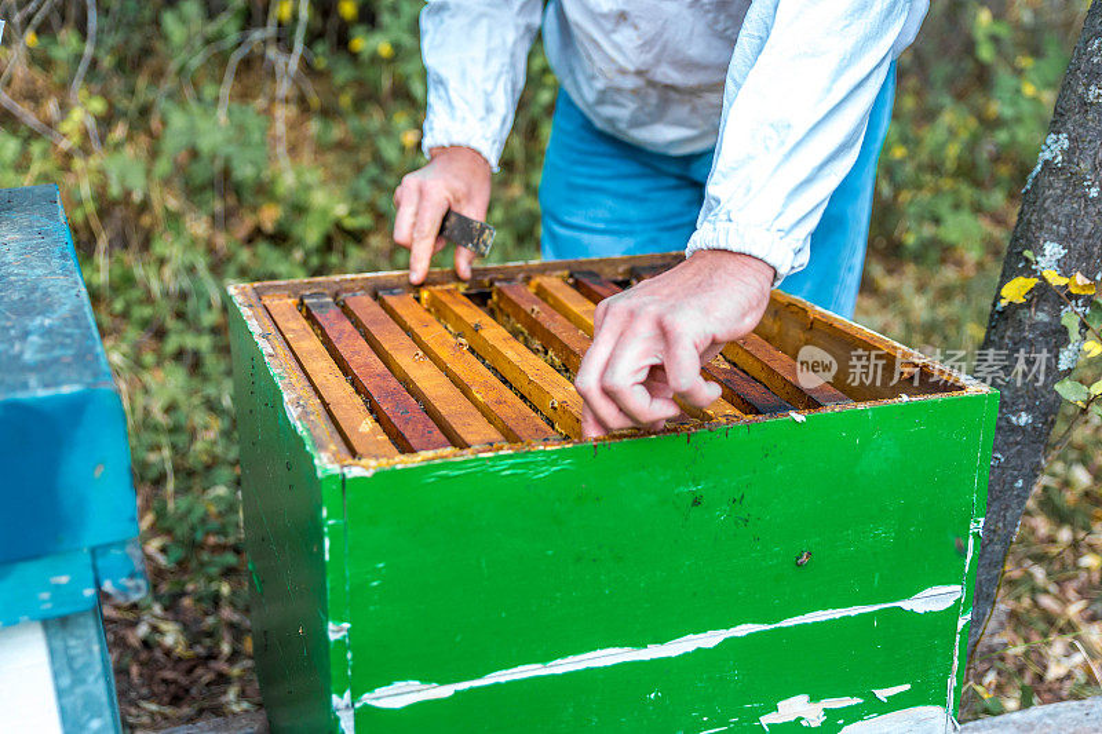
Question: please estimate depth for the shirt cuff at (754,247)
[A] 1.22 meters
[B] 2.62 meters
[C] 5.65 meters
Answer: [A]

Question: Taking the spot at (347,533) as the closer one, how much farther is the spot at (1094,40)?
[A] 0.41 meters
[B] 0.25 meters
[C] 1.15 meters
[D] 0.69 meters
Answer: [A]

Question: Estimate how far from the lens the spot at (1040,203) is.
[A] 3.21 meters
[B] 1.57 meters
Answer: [B]

Question: Between the spot at (1094,40) and the shirt cuff at (754,247), what's the distance?
[A] 0.54 meters
[B] 0.89 meters
Answer: [A]

Question: If you stretched a string from the spot at (347,533) straight to the spot at (1040,203), how long would it be?
[A] 1.57 meters
[B] 0.86 meters
[C] 2.86 meters
Answer: [B]

Question: Camera-to-spot at (621,506) range?
[A] 1.17 meters
[B] 0.66 meters
[C] 0.21 meters
[D] 0.37 meters
Answer: [A]

